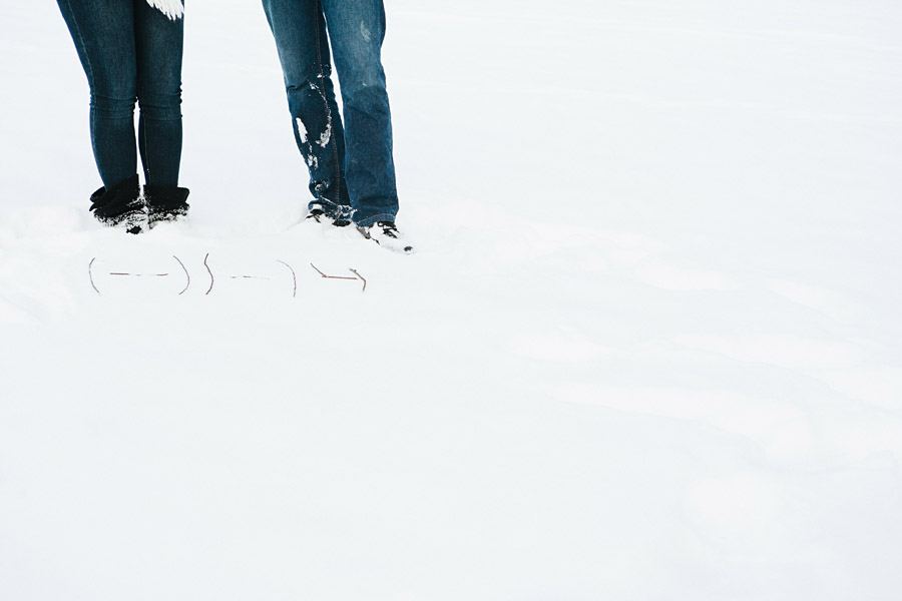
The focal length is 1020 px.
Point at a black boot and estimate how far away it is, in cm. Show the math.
Pixel: (120, 205)
Edge pixels: (94, 192), (143, 218)
Apparent size = √((143 − 94)² + (218 − 192)²) = 55 px
Real size ≈ 17.5 cm
Depth = focal length × real size / apparent size = 1020 × 17.5 / 55 = 324.5 cm
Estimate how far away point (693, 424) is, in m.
2.446
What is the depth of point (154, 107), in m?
3.219
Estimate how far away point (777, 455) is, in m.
2.375
